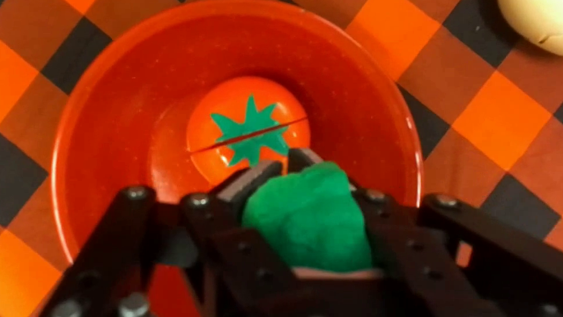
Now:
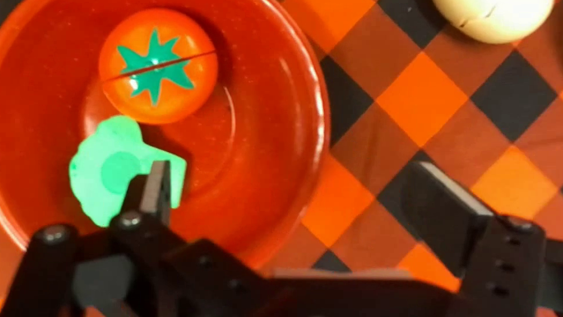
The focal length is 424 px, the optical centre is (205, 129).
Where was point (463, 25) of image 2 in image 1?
[543, 41]
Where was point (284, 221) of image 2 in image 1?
hidden
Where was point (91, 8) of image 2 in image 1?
[155, 61]
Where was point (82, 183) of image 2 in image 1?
hidden
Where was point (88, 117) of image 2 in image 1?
[153, 168]
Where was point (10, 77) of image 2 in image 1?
[81, 139]
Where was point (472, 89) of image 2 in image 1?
[555, 106]
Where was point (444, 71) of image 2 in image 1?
[522, 89]
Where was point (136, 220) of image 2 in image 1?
on the gripper
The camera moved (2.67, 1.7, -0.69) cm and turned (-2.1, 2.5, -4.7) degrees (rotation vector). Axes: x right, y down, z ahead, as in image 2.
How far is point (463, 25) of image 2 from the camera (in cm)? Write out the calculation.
In image 1: (543, 41)
Lens distortion: small
Corrected for the turn = (543, 41) rotated by (2.1, -2.5, 4.7) degrees = (522, 55)
Parallax in x = 522 - 463 = 59 px
Pixels from centre = 522 - 205 = 317 px
Depth = (focal length * move right - pixels from centre * move ahead) / parallax = (424 * 2.67 - 317 * (-0.69)) / 59 = (1132.08 - (-218.73)) / 59 = 1350.81 / 59 = 22.9 cm
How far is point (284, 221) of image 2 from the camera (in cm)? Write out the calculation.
In image 1: hidden, so can't triangulate
Estimated depth ~ 19.9 cm
